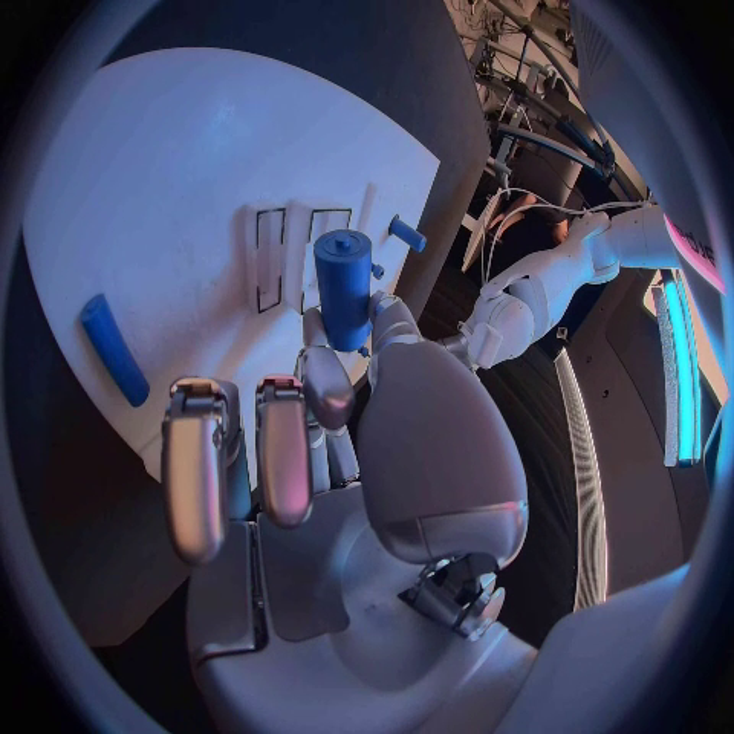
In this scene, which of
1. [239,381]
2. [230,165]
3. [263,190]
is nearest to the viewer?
[230,165]

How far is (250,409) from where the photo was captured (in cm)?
18.4

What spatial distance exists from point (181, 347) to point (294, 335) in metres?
0.11

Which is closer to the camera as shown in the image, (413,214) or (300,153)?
(300,153)

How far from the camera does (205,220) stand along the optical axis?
76mm

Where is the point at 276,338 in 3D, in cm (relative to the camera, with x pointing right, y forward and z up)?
(-7.4, 17.1, 1.8)

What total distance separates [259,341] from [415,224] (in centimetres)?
25.6

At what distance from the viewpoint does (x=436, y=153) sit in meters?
0.22

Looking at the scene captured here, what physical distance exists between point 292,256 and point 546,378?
254.6 centimetres

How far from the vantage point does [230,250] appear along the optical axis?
0.10 m

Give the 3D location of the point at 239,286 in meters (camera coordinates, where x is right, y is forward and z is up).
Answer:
(-0.077, 0.114, 0.040)

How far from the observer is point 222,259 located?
95 millimetres

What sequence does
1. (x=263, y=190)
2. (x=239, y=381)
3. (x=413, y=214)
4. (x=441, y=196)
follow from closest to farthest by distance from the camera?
(x=263, y=190)
(x=239, y=381)
(x=413, y=214)
(x=441, y=196)

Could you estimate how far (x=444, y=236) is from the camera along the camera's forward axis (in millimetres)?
472

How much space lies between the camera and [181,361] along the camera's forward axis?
0.10m

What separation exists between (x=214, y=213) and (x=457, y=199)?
0.52 meters

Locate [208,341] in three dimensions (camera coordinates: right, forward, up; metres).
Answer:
(-0.099, 0.112, 0.012)

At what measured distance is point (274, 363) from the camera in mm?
187

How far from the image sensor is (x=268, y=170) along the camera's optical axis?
8.8 centimetres

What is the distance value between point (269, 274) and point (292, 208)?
36mm

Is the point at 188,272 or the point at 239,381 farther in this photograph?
the point at 239,381
